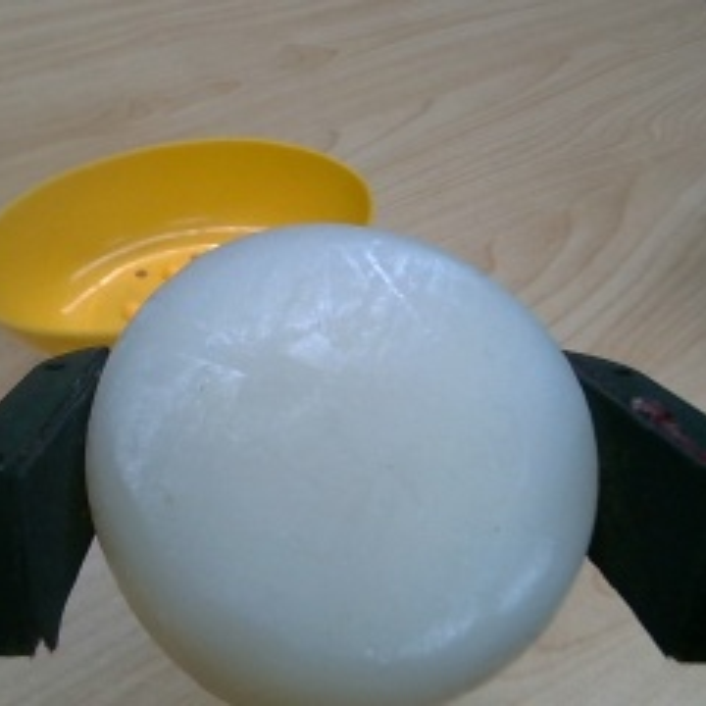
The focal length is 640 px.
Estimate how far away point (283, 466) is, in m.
0.07
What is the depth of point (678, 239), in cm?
29.8
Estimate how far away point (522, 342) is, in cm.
8.0
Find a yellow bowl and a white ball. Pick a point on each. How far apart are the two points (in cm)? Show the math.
Yellow bowl: pixel (69, 263), depth ≈ 21.0 cm
White ball: pixel (345, 475), depth ≈ 7.1 cm
Difference in the image plane ≈ 8.5 cm
Depth difference = 21.0 - 7.1 = 13.9 cm
Straight-line distance = √(difference in the image plane² + depth difference²) = √(8.5² + 13.9²) = 16.3 cm
